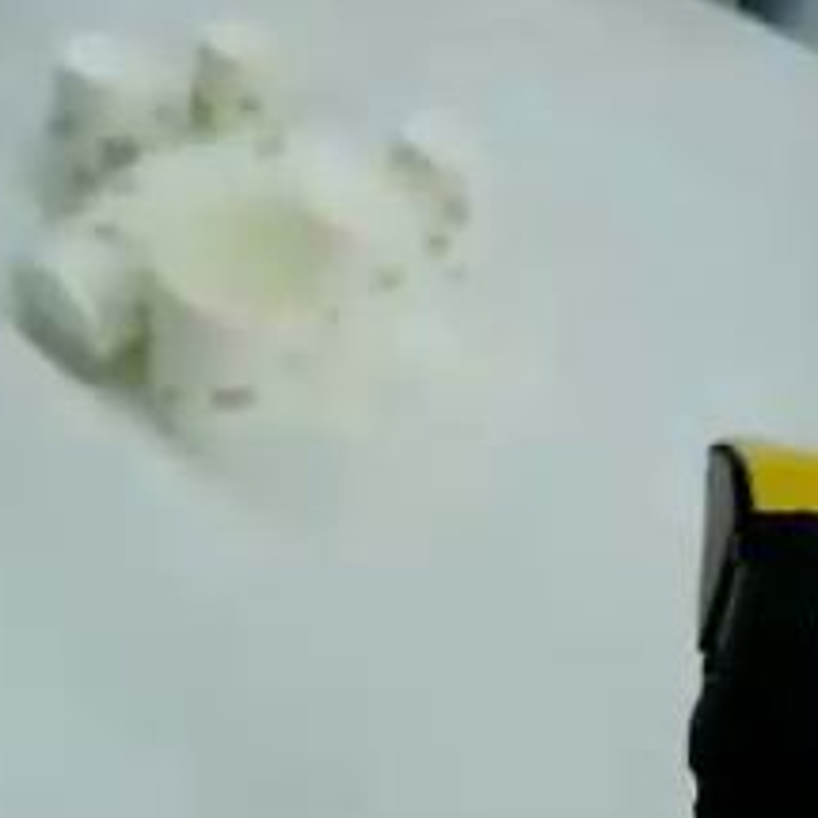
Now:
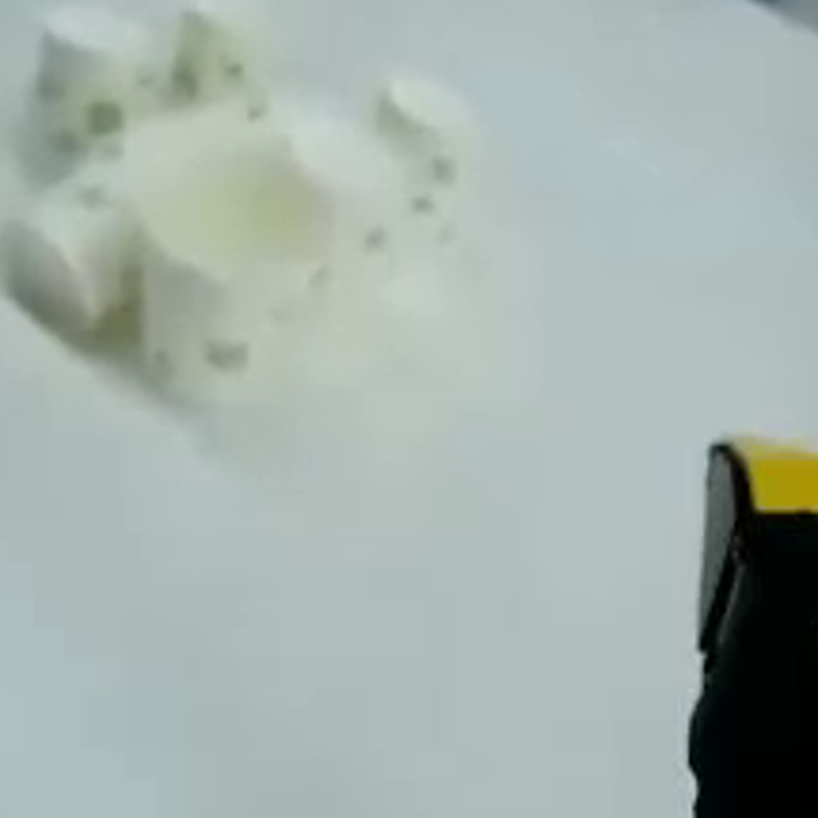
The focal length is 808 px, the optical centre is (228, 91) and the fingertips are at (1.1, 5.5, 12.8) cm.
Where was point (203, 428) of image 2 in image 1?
[211, 465]
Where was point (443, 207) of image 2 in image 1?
[457, 246]
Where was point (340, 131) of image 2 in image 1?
[355, 169]
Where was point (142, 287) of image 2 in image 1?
[152, 325]
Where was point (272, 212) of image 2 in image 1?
[285, 252]
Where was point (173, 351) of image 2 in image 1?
[182, 390]
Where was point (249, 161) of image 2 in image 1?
[263, 200]
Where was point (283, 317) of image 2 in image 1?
[294, 358]
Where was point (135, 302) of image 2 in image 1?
[144, 340]
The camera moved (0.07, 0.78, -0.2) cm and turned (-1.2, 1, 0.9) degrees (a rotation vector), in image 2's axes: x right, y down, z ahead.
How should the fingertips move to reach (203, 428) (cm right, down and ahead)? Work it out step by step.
In image 1: (211, 465)
Lens distortion: too large to triangulate
Depth ≈ 28.7 cm
Right of the camera ≈ -0.9 cm
Down from the camera ≈ 12.7 cm
Offset = (right, down, depth) - fingertips = (-0.9, 12.7, 28.7) - (1.1, 5.5, 12.8) = (-2.0, 7.2, 15.9) cm
Would the fingertips close on that exact spot? no
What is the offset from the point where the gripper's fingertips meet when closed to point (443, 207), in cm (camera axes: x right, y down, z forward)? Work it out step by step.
In image 1: (457, 246)
Lens distortion: too large to triangulate
Depth ≈ 36.6 cm
Right of the camera ≈ 10.1 cm
Down from the camera ≈ 5.4 cm
Offset = (right, down, depth) - fingertips = (10.1, 5.4, 36.6) - (1.1, 5.5, 12.8) = (9.0, -0.1, 23.8) cm
Would the fingertips close on that exact spot? no
